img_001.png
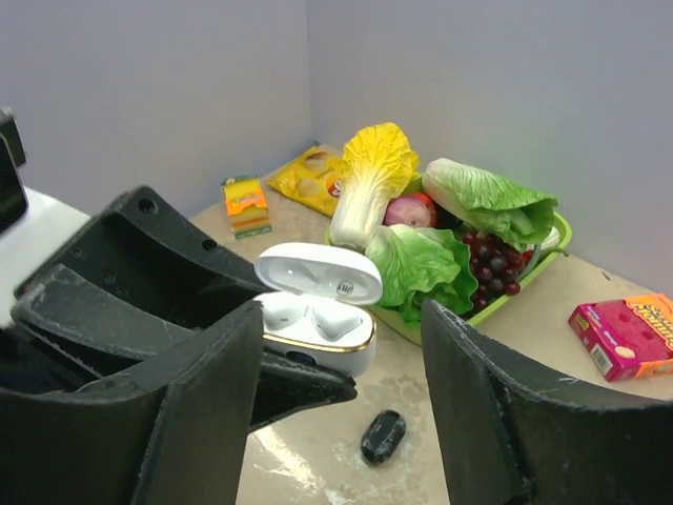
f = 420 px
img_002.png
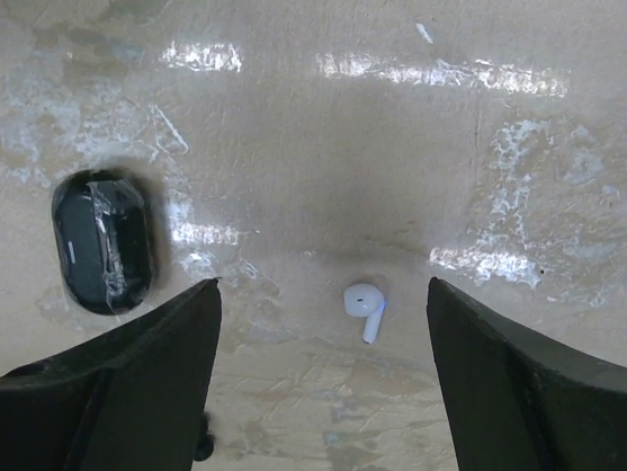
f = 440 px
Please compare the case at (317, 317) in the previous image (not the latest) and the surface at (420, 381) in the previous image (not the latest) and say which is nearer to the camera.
Comparing the case at (317, 317) in the previous image (not the latest) and the surface at (420, 381) in the previous image (not the latest), the smaller distance from the camera belongs to the case at (317, 317) in the previous image (not the latest).

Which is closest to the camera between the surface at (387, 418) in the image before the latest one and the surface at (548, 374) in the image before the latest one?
For the surface at (387, 418) in the image before the latest one versus the surface at (548, 374) in the image before the latest one, closer to the camera is the surface at (548, 374) in the image before the latest one.

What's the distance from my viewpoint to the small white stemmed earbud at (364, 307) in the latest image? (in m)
The camera depth at the small white stemmed earbud at (364, 307) in the latest image is 0.206 metres.

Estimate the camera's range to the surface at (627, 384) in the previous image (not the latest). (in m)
The camera sees the surface at (627, 384) in the previous image (not the latest) at a depth of 0.545 metres.

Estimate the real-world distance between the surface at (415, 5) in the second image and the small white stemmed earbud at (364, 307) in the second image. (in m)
A string stretched from the surface at (415, 5) in the second image to the small white stemmed earbud at (364, 307) in the second image would measure 0.130 metres.

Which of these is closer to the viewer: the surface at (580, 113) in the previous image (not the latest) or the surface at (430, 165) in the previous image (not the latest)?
Of the surface at (580, 113) in the previous image (not the latest) and the surface at (430, 165) in the previous image (not the latest), the one in front from the camera's view is the surface at (580, 113) in the previous image (not the latest).

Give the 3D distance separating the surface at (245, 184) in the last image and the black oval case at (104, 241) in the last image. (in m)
The direct distance between the surface at (245, 184) in the last image and the black oval case at (104, 241) in the last image works out to 0.065 metres.

